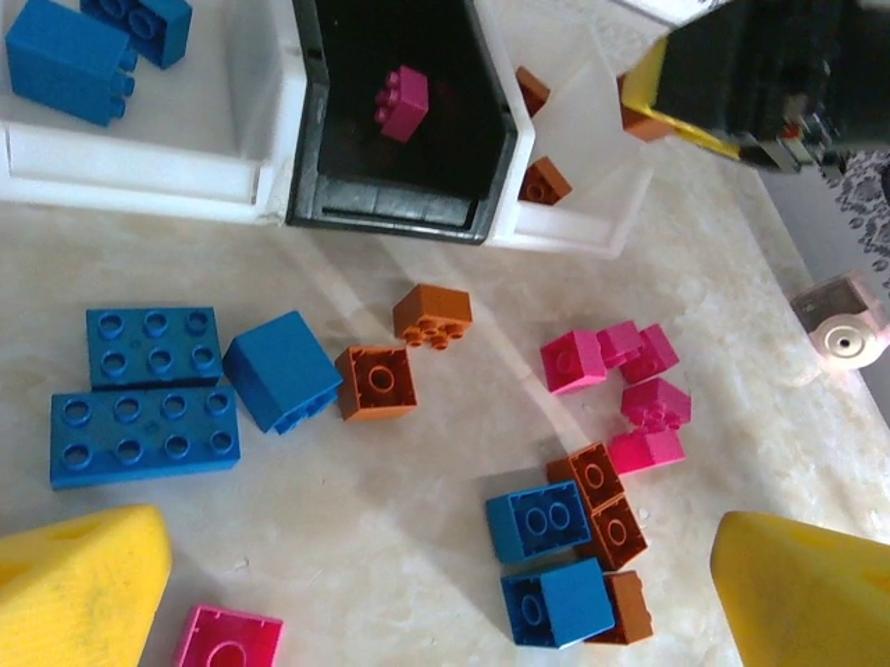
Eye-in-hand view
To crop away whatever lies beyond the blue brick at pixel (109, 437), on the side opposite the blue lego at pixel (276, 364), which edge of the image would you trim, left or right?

left

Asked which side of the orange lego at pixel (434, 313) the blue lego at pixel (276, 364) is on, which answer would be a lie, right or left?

right

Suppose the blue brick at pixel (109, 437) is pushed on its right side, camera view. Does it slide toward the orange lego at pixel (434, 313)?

no

